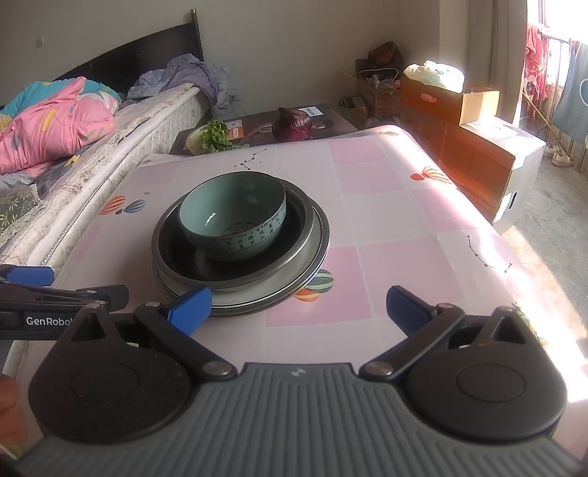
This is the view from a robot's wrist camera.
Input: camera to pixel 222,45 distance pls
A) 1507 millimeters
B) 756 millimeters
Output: A
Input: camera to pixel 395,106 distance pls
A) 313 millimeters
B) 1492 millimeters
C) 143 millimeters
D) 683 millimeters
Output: B
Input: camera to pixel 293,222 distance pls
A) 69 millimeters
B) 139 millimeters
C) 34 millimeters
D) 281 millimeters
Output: D
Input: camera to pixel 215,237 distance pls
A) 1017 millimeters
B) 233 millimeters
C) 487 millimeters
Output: B
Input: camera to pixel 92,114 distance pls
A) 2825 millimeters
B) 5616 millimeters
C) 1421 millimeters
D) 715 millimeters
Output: D
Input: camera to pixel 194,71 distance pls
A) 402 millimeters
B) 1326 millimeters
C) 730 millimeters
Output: B
